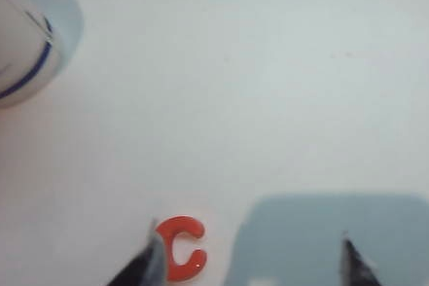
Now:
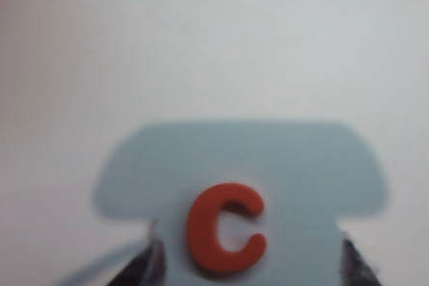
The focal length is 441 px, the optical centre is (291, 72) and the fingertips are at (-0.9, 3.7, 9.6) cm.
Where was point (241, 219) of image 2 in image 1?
[188, 241]
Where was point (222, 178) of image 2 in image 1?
[176, 214]
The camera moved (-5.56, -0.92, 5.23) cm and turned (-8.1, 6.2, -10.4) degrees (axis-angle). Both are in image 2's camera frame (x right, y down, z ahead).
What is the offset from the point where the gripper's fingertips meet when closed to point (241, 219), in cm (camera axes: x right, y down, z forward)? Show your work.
Same point in image 1: (188, 241)
Lens distortion: small
Corrected for the turn = (188, 241) rotated by (8.1, -6.2, 10.4) degrees = (118, 152)
Shift in x = 118 - 241 = -123 px
Pixels from centre = 118 - 291 = -173 px
Depth = (focal length * move right - pixels from centre * move ahead) / shift = (441 * (-5.56) - (-173) * 5.23) / (-123) = (-2451.96 - (-904.79)) / (-123) = -1547.17 / (-123) = 12.6 cm
Right of the camera = (x - centre x) * depth / focal length = (241 - 291) * 12.6 / 441 = -1.4 cm
Down from the camera = (y - centre y) * depth / focal length = (219 - 72) * 12.6 / 441 = 4.2 cm
Offset = (right, down, depth) - fingertips = (-1.4, 4.2, 12.6) - (-0.9, 3.7, 9.6) = (-0.5, 0.5, 3.0) cm
Would the fingertips close on that exact spot? no
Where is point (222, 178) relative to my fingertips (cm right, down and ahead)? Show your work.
Same point in image 1: (176, 214)
Lens distortion: small
Corrected for the turn = (176, 214) rotated by (8.1, -6.2, 10.4) degrees = (109, 125)
Shift in x = 109 - 222 = -113 px
Pixels from centre = 109 - 291 = -182 px
Depth = (focal length * move right - pixels from centre * move ahead) / shift = (441 * (-5.56) - (-182) * 5.23) / (-113) = (-2451.96 - (-951.86)) / (-113) = -1500.1 / (-113) = 13.3 cm
Right of the camera = (x - centre x) * depth / focal length = (222 - 291) * 13.3 / 441 = -2.1 cm
Down from the camera = (y - centre y) * depth / focal length = (178 - 72) * 13.3 / 441 = 3.2 cm
Offset = (right, down, depth) - fingertips = (-2.1, 3.2, 13.3) - (-0.9, 3.7, 9.6) = (-1.2, -0.5, 3.7) cm
Would the fingertips close on that exact spot? no
